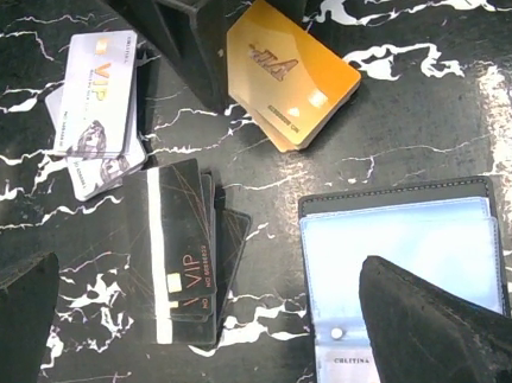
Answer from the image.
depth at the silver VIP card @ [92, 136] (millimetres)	347
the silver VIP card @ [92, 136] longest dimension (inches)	3.6
